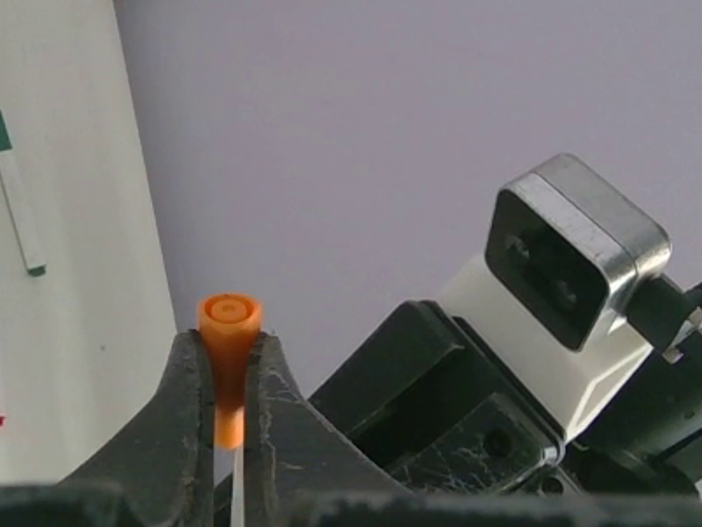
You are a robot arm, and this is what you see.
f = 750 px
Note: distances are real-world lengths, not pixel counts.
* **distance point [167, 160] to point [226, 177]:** 8 centimetres
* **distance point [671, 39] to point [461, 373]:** 68 centimetres
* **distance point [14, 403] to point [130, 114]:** 41 centimetres
